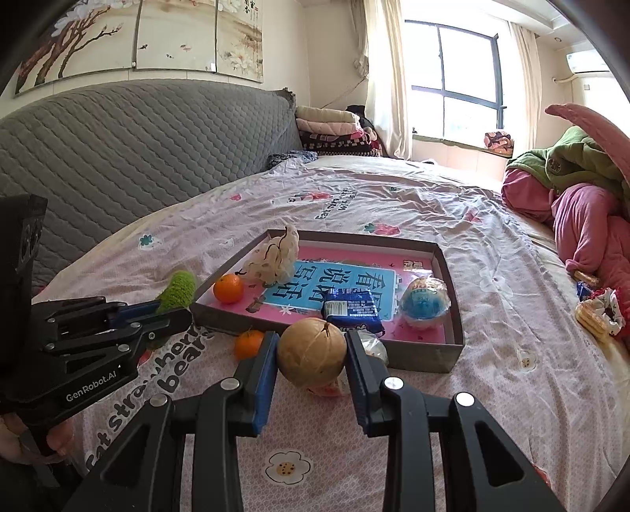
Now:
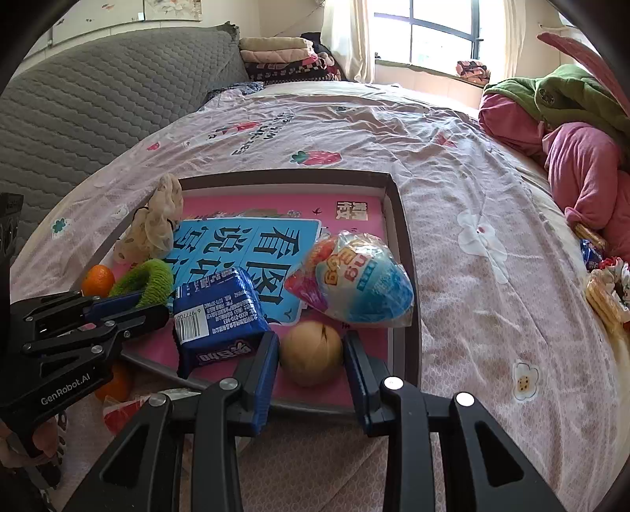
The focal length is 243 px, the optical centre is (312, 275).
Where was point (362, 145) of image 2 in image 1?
[413, 222]
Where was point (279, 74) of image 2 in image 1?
[329, 146]
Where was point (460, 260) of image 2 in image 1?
[481, 295]
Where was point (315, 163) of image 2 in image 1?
[382, 233]
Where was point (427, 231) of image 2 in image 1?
[460, 280]
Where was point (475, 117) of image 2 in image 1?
[498, 192]
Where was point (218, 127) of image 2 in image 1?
[294, 192]
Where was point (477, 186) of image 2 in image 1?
[495, 251]
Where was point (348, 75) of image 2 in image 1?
[388, 150]
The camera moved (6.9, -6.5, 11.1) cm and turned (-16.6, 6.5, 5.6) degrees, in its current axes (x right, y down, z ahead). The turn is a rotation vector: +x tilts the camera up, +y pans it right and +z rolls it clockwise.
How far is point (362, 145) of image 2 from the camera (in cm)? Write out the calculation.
In image 1: (413, 222)
Lens distortion: too large to triangulate
Estimated depth ≈ 36.7 cm
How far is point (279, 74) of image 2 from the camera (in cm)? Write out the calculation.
In image 1: (329, 146)
Lens distortion: too large to triangulate
Estimated depth ≈ 128.1 cm
